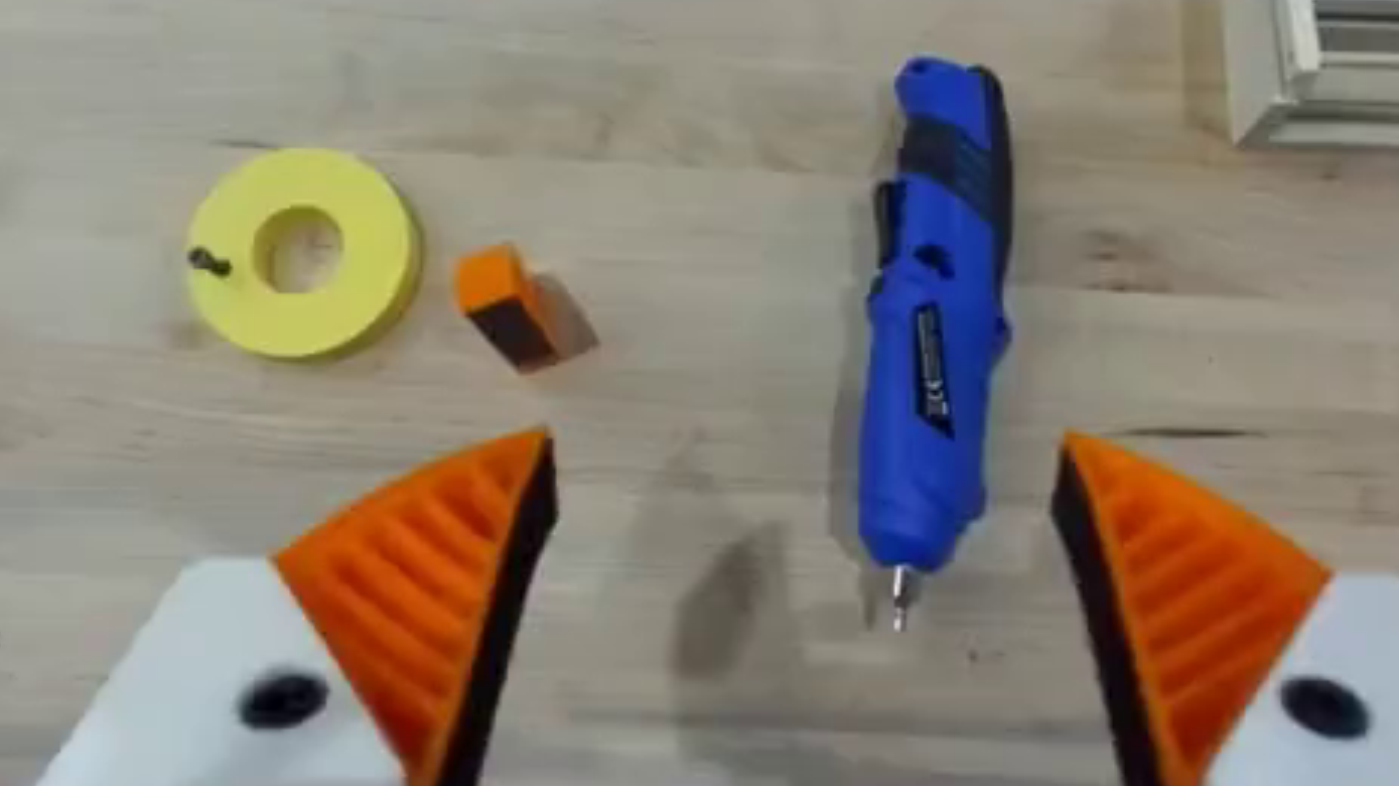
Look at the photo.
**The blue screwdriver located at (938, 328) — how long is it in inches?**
Approx. 8.0 inches

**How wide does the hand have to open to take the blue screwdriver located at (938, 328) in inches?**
Approx. 2.0 inches

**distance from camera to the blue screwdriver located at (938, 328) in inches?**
Approx. 16.1 inches

